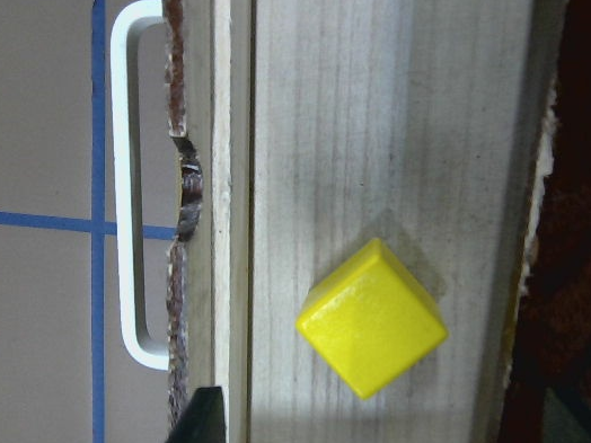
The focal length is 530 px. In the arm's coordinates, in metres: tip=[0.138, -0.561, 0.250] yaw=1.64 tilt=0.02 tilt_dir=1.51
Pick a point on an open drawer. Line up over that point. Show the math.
Open drawer: at (306, 96)
Going straight down, the gripper lands at: (364, 289)
Gap right in the picture ≈ -0.025 m
Gap up in the picture ≈ 0.081 m
Picture right, in the arm's axes = (cos(yaw), sin(yaw)) = (cos(1.64), sin(1.64)) = (-0.069, 0.998)
Picture up, in the arm's axes = (-sin(yaw), cos(yaw)) = (-0.998, -0.069)
Move = gap right × picture right + gap up × picture up = -0.025 × (-0.069, 0.998) + 0.081 × (-0.998, -0.069) = (-0.079, -0.031) m
Goal = tip + move = (0.138, -0.561) + (-0.079, -0.031) = (0.059, -0.592) m
Length of the move = √((-0.079)² + (-0.031)²) = 0.085 m
Already lined up (within 0.02 m)? 0.085 ≥ 0.02, so no
